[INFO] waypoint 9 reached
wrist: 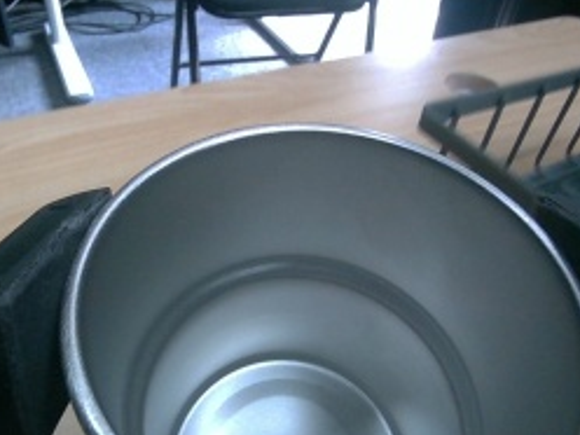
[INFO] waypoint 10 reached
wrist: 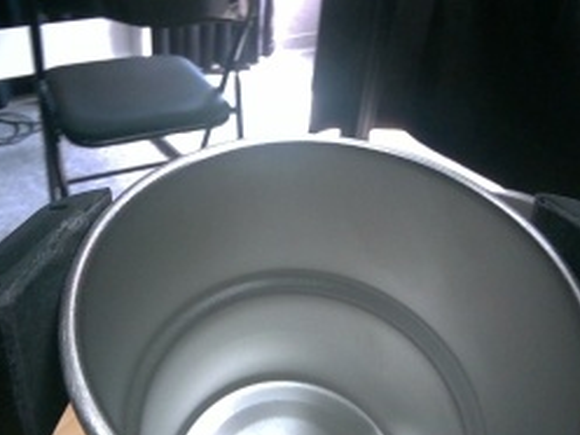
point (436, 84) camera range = 1552 millimeters
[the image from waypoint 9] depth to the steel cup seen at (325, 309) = 115 millimeters
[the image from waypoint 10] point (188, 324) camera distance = 101 millimeters
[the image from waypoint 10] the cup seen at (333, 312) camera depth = 115 millimeters
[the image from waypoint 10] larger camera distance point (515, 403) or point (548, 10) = Point (548, 10)
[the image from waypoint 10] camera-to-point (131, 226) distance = 80 millimeters
